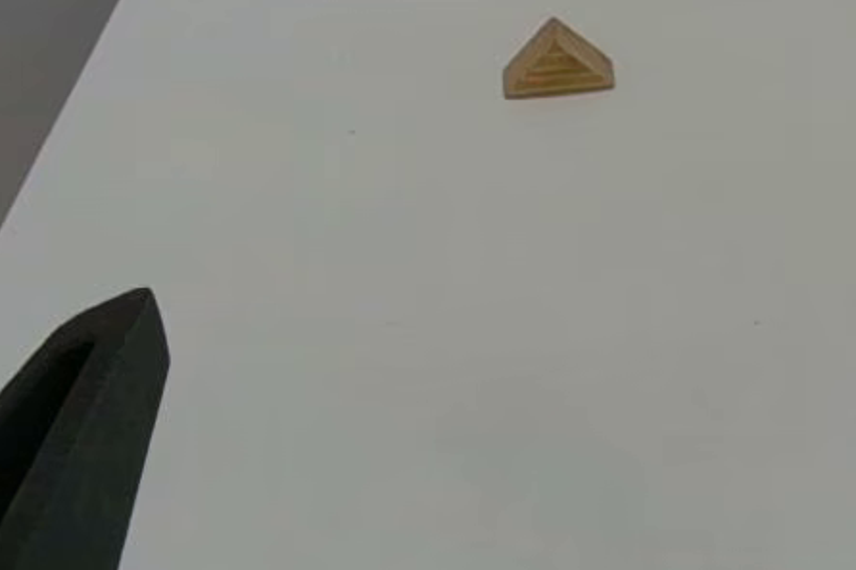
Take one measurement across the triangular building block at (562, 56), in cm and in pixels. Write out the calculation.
True size ≈ 4.0 cm
Edges: (510, 62), (603, 52)
Size in the image = √((603 - 510)² + (62 - 52)²) = 94 px
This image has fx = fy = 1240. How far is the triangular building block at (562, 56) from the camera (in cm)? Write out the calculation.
Distance from the camera = focal length · true size / size in the image = 1240 · 4.0 / 94 = 52.8 cm
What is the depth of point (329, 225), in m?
0.481
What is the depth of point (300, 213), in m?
0.490
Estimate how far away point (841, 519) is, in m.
0.359
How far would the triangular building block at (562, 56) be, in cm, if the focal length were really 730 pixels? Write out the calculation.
Distance from the camera = focal length · true size / size in the image = 730 · 4.0 / 94 = 31.1 cm
